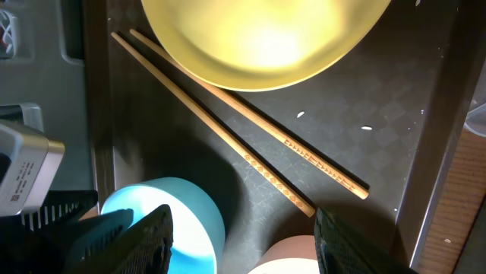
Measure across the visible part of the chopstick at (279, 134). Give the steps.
Actual size ≈ 24.1 cm
Endpoints: (131, 30), (367, 196)
Size in the image = √((367 − 131)² + (196 − 30)²) = 289 px
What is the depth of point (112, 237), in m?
0.197
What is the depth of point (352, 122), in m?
0.178
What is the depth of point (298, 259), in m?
0.170
